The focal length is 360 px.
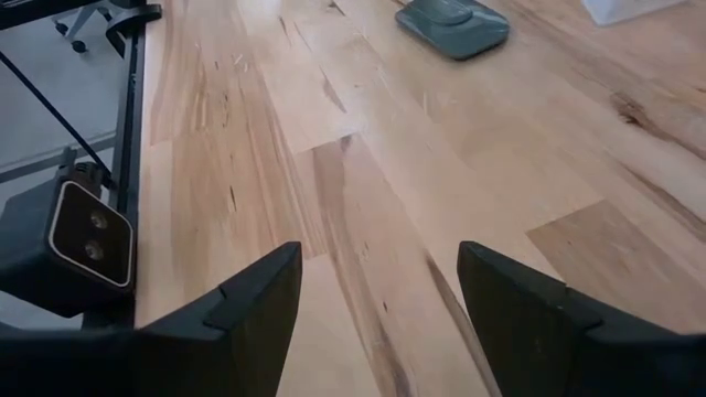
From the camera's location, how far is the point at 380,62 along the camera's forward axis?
26.5 centimetres

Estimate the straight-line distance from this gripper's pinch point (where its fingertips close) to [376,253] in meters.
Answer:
0.061

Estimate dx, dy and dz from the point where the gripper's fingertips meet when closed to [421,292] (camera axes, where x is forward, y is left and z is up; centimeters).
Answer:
(4.6, -2.0, -2.3)

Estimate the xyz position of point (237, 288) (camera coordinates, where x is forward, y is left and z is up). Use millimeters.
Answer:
(72, 23, -18)

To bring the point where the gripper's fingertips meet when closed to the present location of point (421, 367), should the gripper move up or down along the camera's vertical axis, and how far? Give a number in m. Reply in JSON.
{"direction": "down", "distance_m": 0.047}

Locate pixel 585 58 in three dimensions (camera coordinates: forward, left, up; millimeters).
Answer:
(232, -153, 91)

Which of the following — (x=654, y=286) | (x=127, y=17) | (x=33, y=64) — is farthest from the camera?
(x=33, y=64)

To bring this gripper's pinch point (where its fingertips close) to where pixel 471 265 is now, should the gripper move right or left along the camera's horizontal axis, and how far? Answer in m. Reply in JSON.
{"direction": "right", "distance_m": 0.022}

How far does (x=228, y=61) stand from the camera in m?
0.301

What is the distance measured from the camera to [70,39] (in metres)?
2.058

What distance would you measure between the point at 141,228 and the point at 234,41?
0.199 m

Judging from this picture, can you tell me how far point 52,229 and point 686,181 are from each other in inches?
11.01

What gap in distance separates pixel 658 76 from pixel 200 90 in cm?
31.1

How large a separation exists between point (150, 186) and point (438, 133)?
180mm

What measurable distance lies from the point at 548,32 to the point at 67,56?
2564 mm

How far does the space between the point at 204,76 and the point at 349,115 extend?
0.140 meters

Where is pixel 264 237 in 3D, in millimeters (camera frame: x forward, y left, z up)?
(185, 45, -21)

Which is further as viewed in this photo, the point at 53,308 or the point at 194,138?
the point at 194,138

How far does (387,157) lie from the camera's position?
20.6 cm

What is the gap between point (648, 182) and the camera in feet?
0.556

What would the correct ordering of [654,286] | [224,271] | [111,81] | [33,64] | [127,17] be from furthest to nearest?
1. [33,64]
2. [111,81]
3. [127,17]
4. [224,271]
5. [654,286]

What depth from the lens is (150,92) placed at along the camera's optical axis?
0.955 feet

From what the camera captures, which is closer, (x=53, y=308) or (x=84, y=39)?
(x=53, y=308)

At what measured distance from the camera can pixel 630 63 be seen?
22.2 cm

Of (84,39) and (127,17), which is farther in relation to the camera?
(84,39)

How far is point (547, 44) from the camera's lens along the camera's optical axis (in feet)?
0.810

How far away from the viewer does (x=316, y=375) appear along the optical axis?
14.1 cm
